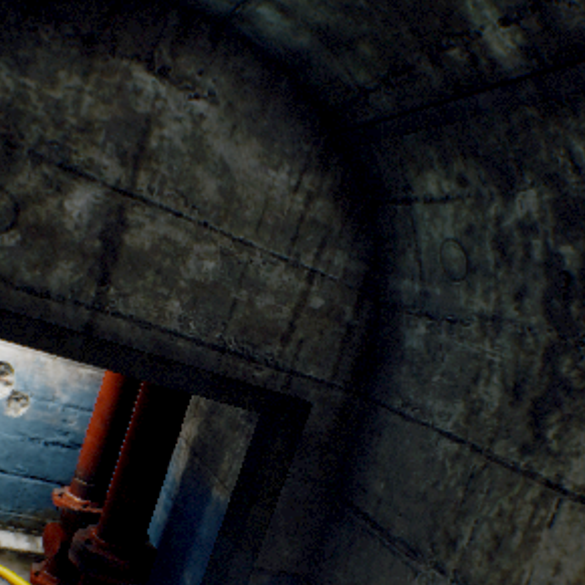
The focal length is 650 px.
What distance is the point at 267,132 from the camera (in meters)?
1.96

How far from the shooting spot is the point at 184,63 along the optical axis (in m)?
1.85

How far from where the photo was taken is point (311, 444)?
6.87 feet

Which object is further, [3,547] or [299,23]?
[3,547]

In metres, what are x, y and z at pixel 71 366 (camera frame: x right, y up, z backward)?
(-1.75, -0.60, -4.98)

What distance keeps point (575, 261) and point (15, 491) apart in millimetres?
4737

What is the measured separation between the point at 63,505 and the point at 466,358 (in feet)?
11.7

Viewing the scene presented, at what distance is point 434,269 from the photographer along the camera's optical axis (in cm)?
187

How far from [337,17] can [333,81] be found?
257 millimetres

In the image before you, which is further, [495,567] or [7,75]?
[7,75]

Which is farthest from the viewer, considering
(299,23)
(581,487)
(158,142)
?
(158,142)

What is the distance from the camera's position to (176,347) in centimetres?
189

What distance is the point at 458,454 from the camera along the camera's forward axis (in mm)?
1704

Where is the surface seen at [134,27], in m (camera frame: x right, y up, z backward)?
(-0.41, 0.65, -1.79)

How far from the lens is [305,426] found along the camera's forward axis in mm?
2080

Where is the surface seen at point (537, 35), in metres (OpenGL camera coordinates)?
(0.41, 0.42, -1.24)

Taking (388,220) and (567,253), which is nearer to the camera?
(567,253)

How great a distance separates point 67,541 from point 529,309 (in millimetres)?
3951

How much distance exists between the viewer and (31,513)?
491 centimetres

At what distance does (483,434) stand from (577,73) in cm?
84

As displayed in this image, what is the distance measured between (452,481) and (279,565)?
0.75 m

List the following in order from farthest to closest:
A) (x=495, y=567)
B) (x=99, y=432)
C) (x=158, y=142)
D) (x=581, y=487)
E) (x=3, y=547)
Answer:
(x=3, y=547) → (x=99, y=432) → (x=158, y=142) → (x=495, y=567) → (x=581, y=487)

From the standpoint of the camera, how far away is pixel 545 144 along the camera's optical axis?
1380 millimetres
